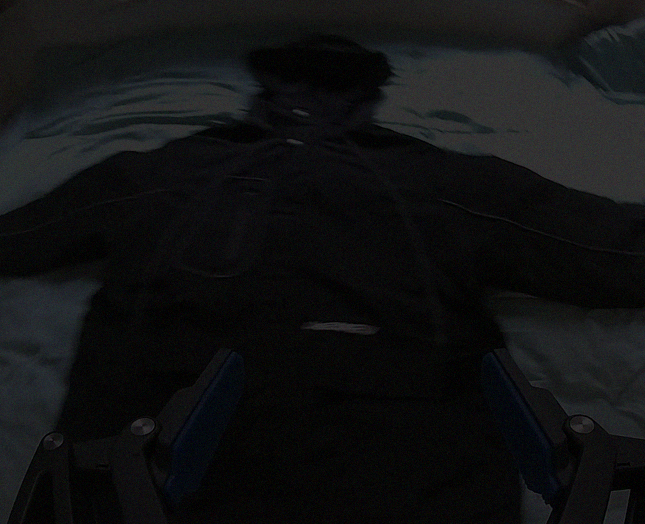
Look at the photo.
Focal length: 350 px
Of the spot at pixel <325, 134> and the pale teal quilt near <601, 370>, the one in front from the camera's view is the pale teal quilt near <601, 370>.
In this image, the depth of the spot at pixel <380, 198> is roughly 47.7 cm.
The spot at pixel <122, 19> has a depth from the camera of 71.9 cm.
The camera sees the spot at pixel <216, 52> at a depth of 73.1 cm.
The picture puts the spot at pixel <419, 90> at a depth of 63.0 cm.
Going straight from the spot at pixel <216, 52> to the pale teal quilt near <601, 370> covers 98.8 cm.
